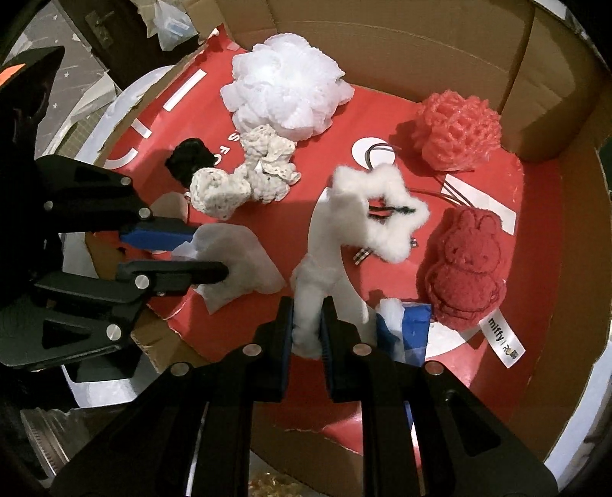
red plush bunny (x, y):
column 465, row 267
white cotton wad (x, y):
column 306, row 294
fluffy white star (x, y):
column 387, row 222
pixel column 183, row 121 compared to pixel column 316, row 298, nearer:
pixel column 316, row 298
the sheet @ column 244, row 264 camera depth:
128 mm
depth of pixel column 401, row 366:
71 mm
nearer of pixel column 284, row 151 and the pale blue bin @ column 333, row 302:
not found
